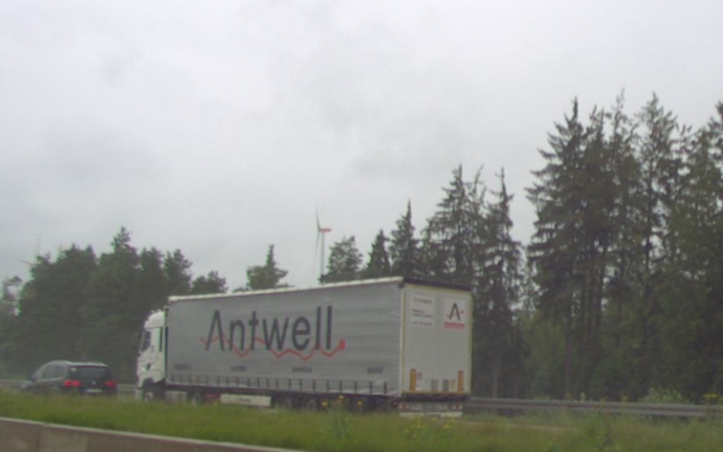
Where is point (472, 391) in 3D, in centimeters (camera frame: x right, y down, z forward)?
(277, 404, 2208)

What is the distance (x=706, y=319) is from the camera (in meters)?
52.5

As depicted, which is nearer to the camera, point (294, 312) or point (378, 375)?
point (378, 375)

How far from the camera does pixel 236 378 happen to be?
29942 mm

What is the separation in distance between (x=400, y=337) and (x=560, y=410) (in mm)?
4641

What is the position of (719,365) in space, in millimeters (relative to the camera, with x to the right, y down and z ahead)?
(21126, 7868, 49410)

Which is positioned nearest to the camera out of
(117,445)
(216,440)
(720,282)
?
(216,440)

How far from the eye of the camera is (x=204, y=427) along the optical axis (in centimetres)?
824

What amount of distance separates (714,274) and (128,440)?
47.8m

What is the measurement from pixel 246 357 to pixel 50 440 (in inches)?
795

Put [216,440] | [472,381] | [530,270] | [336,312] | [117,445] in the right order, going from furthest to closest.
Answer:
[336,312] > [530,270] > [472,381] > [117,445] > [216,440]

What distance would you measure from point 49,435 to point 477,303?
1408 cm

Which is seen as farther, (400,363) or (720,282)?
(720,282)

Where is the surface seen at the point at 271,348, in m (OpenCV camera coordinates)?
(-2.77, 3.79, 28.66)

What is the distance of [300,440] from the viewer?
7200mm

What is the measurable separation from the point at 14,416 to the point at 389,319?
1375 centimetres

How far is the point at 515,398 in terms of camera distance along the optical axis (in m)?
21.5

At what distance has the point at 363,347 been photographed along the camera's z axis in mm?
24990

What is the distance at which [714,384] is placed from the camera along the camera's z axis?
49140mm

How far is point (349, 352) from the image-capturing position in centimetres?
2543

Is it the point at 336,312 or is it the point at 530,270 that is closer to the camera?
the point at 530,270

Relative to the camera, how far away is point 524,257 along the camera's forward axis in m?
22.8

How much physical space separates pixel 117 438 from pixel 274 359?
65.1ft
